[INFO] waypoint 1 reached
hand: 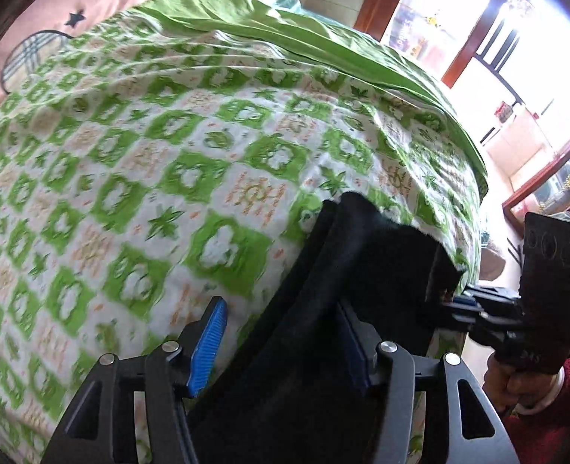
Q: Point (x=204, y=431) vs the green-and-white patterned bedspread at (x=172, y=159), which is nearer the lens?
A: point (x=204, y=431)
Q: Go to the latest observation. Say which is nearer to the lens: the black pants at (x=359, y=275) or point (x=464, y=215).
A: black pants at (x=359, y=275)
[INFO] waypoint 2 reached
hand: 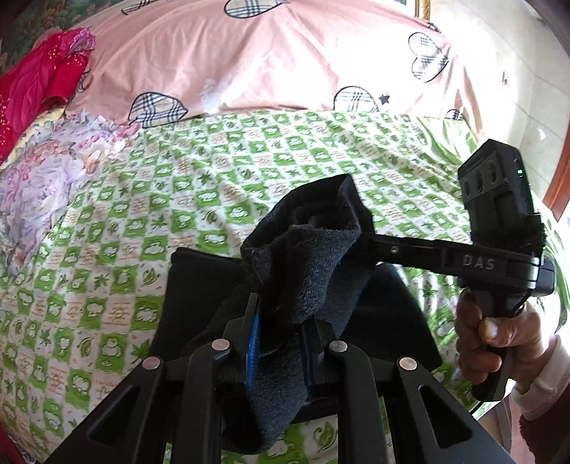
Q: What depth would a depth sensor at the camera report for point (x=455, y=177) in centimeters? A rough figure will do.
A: 43
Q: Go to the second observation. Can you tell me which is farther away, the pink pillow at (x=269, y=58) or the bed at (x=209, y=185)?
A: pink pillow
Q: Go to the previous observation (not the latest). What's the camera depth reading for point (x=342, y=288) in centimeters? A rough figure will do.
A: 12
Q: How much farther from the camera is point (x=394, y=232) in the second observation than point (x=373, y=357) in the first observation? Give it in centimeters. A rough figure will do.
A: 24
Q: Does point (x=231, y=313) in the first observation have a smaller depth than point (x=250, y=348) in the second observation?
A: No.
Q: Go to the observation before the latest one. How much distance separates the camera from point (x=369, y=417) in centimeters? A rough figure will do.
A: 10
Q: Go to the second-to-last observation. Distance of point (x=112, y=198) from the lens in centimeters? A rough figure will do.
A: 13
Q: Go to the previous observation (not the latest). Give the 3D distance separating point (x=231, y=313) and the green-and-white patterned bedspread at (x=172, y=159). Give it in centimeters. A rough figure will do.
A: 11
